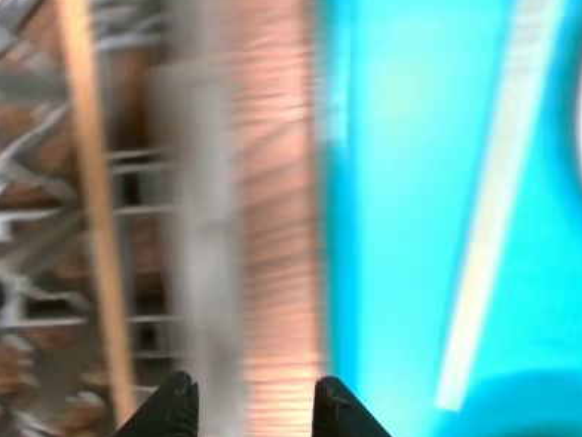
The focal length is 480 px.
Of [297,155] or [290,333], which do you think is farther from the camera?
[290,333]

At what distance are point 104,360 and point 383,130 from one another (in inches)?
6.73

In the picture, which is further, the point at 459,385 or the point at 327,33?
the point at 459,385

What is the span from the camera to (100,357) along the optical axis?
0.224 metres

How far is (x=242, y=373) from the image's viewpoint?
0.251 metres

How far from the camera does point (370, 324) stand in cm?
24.7

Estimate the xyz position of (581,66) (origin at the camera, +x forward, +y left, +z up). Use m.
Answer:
(0.225, -0.129, 0.068)

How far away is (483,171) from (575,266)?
0.230ft

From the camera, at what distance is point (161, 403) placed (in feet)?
0.250

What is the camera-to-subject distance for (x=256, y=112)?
22.0 centimetres

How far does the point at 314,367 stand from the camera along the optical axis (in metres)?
0.253

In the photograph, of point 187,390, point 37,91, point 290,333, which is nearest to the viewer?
point 187,390

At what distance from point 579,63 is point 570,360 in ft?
0.489

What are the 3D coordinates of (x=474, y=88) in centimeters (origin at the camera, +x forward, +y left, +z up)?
(22.4, -8.2, 5.8)

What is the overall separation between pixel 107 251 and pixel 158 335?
49 mm

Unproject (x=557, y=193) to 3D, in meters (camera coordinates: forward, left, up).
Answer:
(0.238, -0.126, 0.012)

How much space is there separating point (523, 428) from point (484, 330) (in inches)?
2.56

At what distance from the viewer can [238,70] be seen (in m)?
0.215

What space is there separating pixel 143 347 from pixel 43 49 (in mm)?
139

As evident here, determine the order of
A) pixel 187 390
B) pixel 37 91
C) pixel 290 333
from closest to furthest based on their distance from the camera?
pixel 187 390
pixel 37 91
pixel 290 333

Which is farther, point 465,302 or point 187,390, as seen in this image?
point 465,302

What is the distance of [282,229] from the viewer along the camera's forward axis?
0.768ft

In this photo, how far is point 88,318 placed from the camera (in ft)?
0.718
